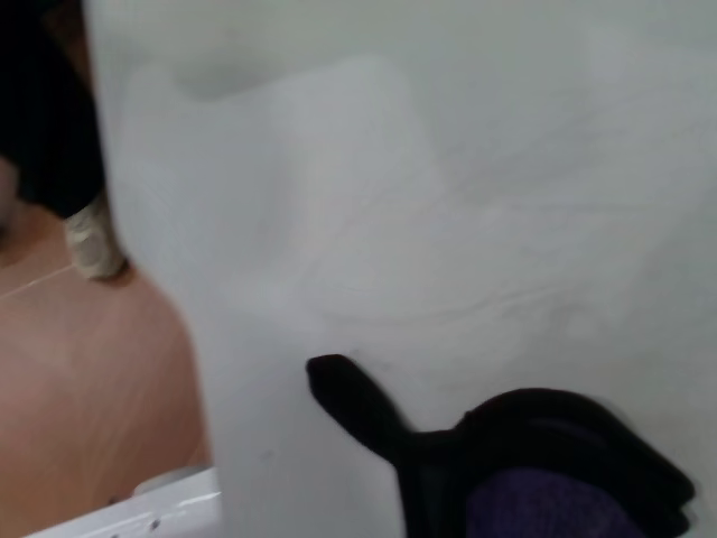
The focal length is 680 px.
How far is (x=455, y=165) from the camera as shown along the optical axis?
219 mm

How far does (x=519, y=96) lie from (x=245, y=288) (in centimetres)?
10.9

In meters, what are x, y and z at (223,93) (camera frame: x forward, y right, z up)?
(0.251, -0.052, 0.065)

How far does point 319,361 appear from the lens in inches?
8.29

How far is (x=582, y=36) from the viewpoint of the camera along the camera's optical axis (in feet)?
0.717

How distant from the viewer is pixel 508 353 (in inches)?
7.87

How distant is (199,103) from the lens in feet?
0.828

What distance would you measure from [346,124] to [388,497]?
12.2cm

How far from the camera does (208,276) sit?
23.3 cm

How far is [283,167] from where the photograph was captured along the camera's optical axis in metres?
0.236

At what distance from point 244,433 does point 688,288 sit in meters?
0.139

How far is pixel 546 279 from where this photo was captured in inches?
7.97

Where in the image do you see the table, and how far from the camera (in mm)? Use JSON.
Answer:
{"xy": [448, 202], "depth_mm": 217}

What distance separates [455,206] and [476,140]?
0.076 ft

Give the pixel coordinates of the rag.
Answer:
[539,498]

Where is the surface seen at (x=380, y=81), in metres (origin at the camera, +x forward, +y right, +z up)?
(0.235, 0.005, 0.065)
